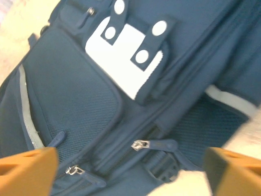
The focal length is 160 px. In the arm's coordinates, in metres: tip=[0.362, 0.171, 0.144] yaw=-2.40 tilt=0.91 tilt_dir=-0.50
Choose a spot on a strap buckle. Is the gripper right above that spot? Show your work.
Strap buckle: at (161, 167)
Spot straight below the gripper: (162, 157)
Offset right in the picture ≈ -0.002 m
Offset up in the picture ≈ -0.010 m
Picture right, in the arm's axes = (cos(yaw), sin(yaw)) = (cos(-2.40), sin(-2.40)) = (-0.737, -0.675)
Picture up, in the arm's axes = (-sin(yaw), cos(yaw)) = (0.675, -0.737)
Move = offset right × picture right + offset up × picture up = -0.002 × (-0.737, -0.675) + (-0.010) × (0.675, -0.737) = (-0.005, 0.009) m
Goal = tip + move = (0.362, 0.171) + (-0.005, 0.009) = (0.357, 0.180) m
Length of the move = √((-0.005)² + 0.009²) = 0.010 m
Lined up (within 0.02 m)? 0.010 < 0.02, so yes
